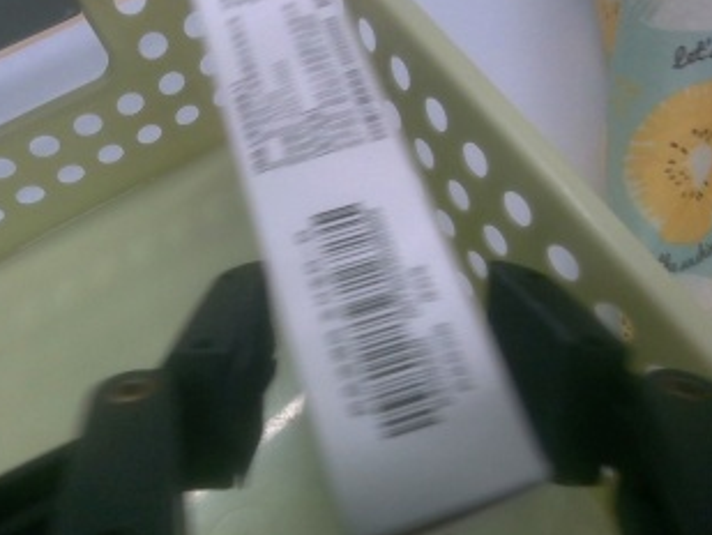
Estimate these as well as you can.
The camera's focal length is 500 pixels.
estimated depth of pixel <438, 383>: 7.4 centimeters.
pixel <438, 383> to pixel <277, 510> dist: 10.2 centimeters.
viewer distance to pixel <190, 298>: 17.3 centimeters.
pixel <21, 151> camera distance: 15.0 centimeters.
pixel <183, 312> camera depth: 17.1 centimeters.
